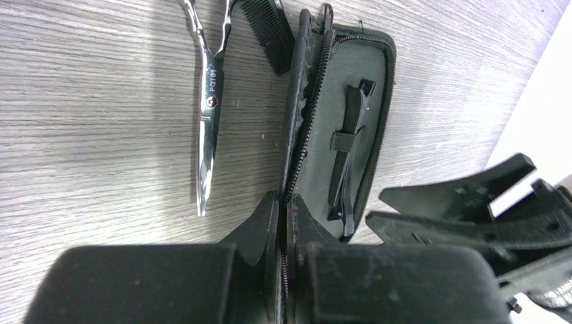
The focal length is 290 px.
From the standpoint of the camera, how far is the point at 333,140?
239mm

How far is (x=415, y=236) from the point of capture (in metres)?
0.225

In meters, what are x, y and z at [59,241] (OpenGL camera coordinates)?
(-0.116, -0.040, -0.147)

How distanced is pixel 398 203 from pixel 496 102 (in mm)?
350

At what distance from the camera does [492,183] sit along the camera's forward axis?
0.234 m

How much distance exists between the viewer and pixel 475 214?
0.791 ft

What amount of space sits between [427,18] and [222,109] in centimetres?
21.4

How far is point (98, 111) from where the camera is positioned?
0.134 m

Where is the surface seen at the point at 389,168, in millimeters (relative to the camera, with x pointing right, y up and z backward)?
(121, -7, -339)

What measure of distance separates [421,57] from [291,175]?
0.741ft

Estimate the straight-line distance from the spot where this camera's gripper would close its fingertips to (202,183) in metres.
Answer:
0.062

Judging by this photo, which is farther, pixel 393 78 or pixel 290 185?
pixel 393 78

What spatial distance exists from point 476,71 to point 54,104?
44.4cm

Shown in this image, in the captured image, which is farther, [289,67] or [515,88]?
[515,88]

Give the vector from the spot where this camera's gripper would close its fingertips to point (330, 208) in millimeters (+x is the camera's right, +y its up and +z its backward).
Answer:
(44, -24, -120)

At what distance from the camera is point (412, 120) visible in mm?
327

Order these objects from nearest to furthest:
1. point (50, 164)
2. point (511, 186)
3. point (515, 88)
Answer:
point (50, 164), point (511, 186), point (515, 88)

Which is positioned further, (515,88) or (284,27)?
(515,88)

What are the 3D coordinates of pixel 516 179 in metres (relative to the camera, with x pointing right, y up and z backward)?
(0.178, -0.013, -0.223)

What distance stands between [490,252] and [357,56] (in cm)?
16.3

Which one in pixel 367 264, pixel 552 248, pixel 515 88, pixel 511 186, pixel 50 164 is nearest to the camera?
pixel 367 264

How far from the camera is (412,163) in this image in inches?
14.70

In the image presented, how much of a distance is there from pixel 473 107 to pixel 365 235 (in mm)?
255

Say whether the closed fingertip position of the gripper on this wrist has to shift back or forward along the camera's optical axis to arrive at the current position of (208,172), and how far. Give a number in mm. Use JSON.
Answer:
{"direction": "forward", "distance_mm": 35}

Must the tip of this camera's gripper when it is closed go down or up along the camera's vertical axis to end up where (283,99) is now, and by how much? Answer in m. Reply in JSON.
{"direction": "up", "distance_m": 0.061}

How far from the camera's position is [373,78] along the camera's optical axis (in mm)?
238

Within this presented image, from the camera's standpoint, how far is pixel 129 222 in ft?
0.546
